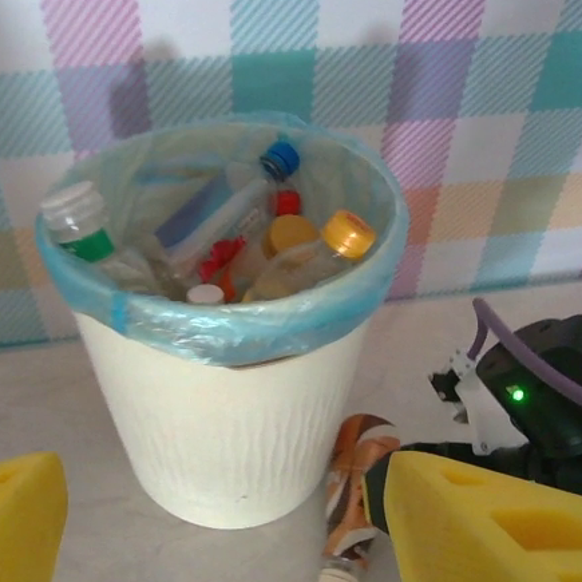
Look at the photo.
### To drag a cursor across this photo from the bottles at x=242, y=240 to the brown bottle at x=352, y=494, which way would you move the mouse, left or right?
right

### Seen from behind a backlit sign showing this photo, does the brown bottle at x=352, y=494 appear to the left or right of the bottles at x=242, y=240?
left

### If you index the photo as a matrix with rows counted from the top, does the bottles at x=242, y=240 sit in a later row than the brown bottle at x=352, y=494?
no

